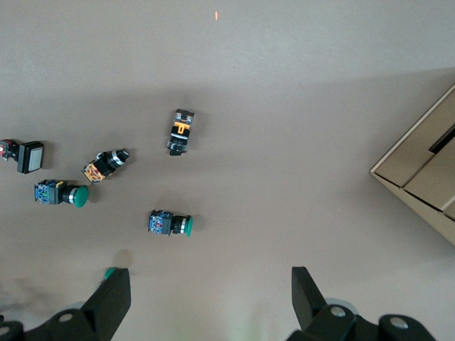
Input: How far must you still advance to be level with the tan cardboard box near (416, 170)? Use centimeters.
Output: Roughly 27.0 centimeters ahead of the tips.
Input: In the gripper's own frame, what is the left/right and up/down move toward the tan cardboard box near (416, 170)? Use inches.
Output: You'd move 12.2 inches right and 1.2 inches up.
